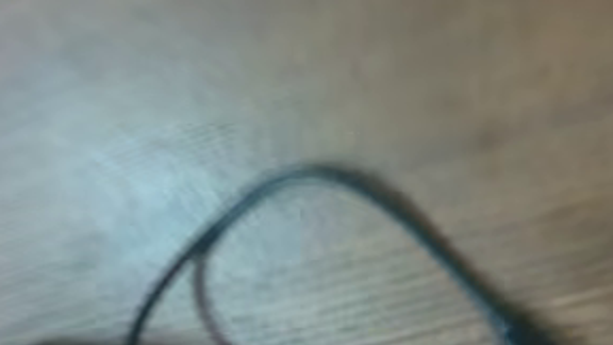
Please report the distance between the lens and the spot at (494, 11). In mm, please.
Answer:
Around 159 millimetres.
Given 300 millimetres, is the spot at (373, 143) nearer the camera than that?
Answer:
yes
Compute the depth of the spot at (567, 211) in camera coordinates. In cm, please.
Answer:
15.3 centimetres.
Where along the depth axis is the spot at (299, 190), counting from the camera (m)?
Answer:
About 0.183 metres.
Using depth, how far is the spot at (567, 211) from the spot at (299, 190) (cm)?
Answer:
Close to 6.8 centimetres.
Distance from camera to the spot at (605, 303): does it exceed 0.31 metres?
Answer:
no
